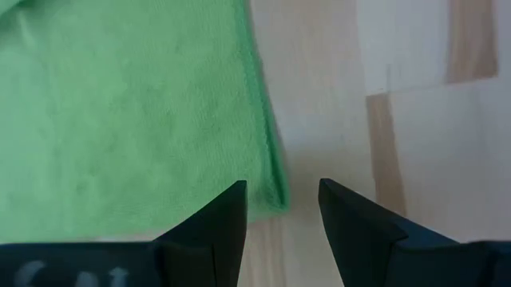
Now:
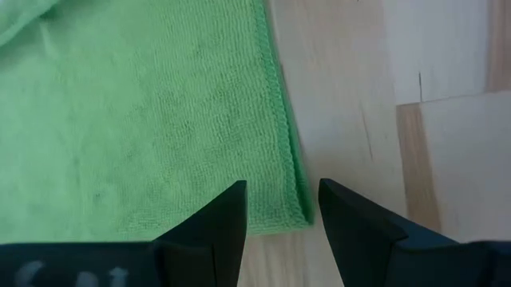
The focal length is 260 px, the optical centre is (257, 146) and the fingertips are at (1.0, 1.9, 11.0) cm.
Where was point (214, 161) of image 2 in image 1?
[195, 151]
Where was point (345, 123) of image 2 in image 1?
[319, 114]
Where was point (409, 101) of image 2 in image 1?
[378, 92]
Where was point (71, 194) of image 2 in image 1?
[53, 186]
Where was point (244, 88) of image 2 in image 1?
[223, 81]
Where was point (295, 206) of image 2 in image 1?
[271, 190]
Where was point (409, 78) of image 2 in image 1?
[377, 70]
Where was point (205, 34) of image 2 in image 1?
[185, 25]
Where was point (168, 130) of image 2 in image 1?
[148, 121]
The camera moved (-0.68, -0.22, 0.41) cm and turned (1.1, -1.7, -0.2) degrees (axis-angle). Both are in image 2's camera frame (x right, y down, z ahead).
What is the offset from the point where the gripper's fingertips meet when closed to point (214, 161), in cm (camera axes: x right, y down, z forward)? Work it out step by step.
Same point in image 1: (195, 151)
Lens distortion: small
Without the rotation = (195, 151) rotated by (-1.1, 1.7, 0.2) degrees = (203, 156)
Disparity in x = 203 − 214 = -11 px
Pixels from centre = 203 − 257 = -54 px
Depth = (focal length × move right − pixels from centre × move ahead) / disparity = (260 × (-0.68) − (-54) × 0.41) / (-11) = (-176.8 − (-22.14)) / (-11) = -154.66 / (-11) = 14.1 cm
Right of the camera = (x − centre x) × depth / focal length = (214 − 257) × 14.1 / 260 = -2.3 cm
Down from the camera = (y − centre y) × depth / focal length = (161 − 146) × 14.1 / 260 = 0.8 cm
From the fingertips = (right, down, depth) − fingertips = (-2.3, 0.8, 14.1) − (1.0, 1.9, 11.0) = (-3.3, -1.1, 3.1) cm
If I closed now, would that point be between the fingertips? no
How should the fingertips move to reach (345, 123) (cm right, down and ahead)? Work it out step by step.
Same point in image 1: (319, 114)
Lens distortion: small
Without the rotation = (319, 114) rotated by (-1.1, 1.7, 0.2) degrees = (327, 119)
Disparity in x = 327 − 345 = -18 px
Pixels from centre = 327 − 257 = 70 px
Depth = (focal length × move right − pixels from centre × move ahead) / disparity = (260 × (-0.68) − 70 × 0.41) / (-18) = (-176.8 − 28.7) / (-18) = -205.5 / (-18) = 11.4 cm
Right of the camera = (x − centre x) × depth / focal length = (345 − 257) × 11.4 / 260 = 3.9 cm
Down from the camera = (y − centre y) × depth / focal length = (123 − 146) × 11.4 / 260 = -1.0 cm
From the fingertips = (right, down, depth) − fingertips = (3.9, -1.0, 11.4) − (1.0, 1.9, 11.0) = (2.9, -2.9, 0.4) cm
If I closed now, would that point be between the fingertips? no
